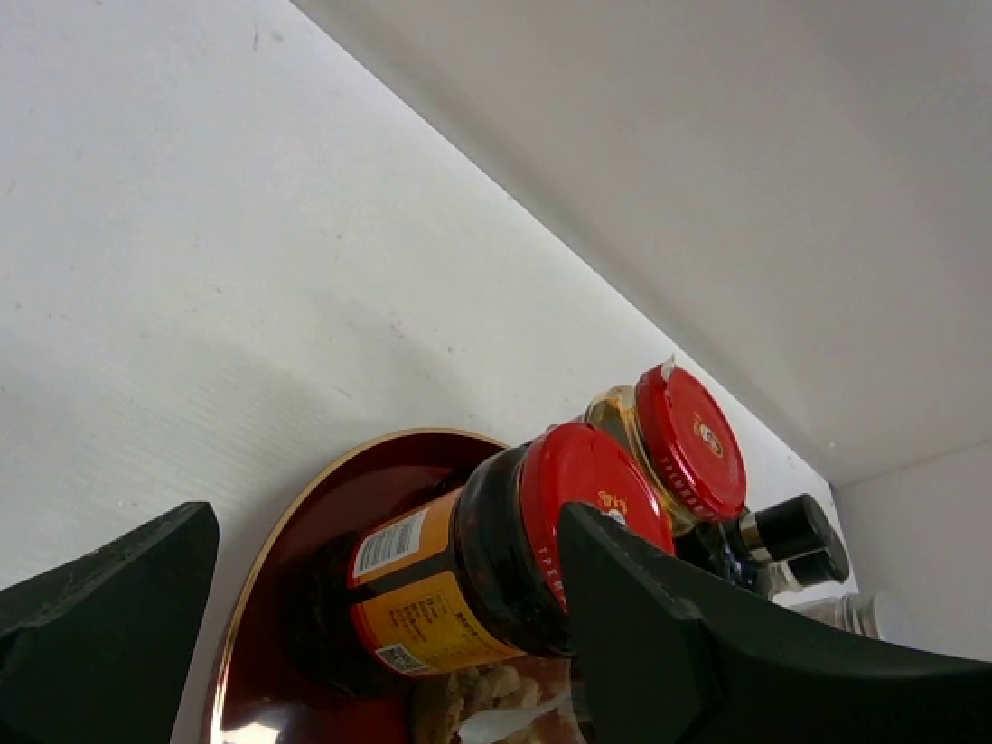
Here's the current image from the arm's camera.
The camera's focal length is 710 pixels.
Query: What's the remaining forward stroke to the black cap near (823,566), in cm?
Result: About 6.9 centimeters along the axis.
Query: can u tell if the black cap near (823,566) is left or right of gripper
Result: That's right.
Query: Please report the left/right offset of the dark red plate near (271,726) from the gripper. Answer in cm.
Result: 4.3 centimeters left, roughly.
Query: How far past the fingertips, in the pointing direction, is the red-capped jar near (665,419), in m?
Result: I'd say 0.087 meters.
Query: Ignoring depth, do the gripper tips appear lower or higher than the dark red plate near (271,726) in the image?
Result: The gripper tips are higher in the image.
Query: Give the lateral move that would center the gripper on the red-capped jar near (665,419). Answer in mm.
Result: 100 millimeters right.
